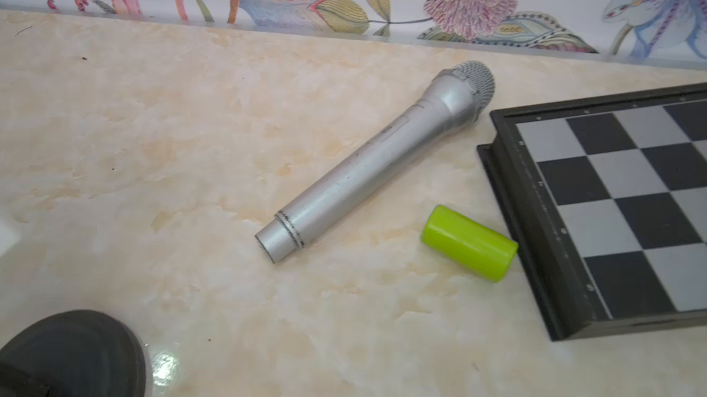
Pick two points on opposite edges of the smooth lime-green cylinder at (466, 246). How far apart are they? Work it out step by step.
True size ≈ 2.9 cm
Opposite edges: (458, 262), (478, 224)
Size in pixels = √((478 − 458)² + (262 − 224)²) = 43 px
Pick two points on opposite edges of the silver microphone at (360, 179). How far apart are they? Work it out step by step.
True size ≈ 23.3 cm
Opposite edges: (270, 257), (488, 70)
Size in pixels = √((488 − 270)² + (257 − 70)²) = 287 px
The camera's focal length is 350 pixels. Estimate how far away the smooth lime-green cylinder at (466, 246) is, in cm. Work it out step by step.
Distance from the camera = focal length × true size ÷ size in pixels = 350 × 2.9 ÷ 43 = 23.6 cm
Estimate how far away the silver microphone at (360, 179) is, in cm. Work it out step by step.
Distance from the camera = focal length × true size ÷ size in pixels = 350 × 23.3 ÷ 287 = 28.4 cm
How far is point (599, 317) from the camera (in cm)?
20.8
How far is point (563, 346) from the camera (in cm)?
23.6
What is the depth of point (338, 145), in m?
0.34
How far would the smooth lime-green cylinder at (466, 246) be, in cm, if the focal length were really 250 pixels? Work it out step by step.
Distance from the camera = focal length × true size ÷ size in pixels = 250 × 2.9 ÷ 43 = 16.9 cm
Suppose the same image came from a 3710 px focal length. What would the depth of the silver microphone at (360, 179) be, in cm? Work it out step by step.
Distance from the camera = focal length × true size ÷ size in pixels = 3710 × 23.3 ÷ 287 = 301.2 cm
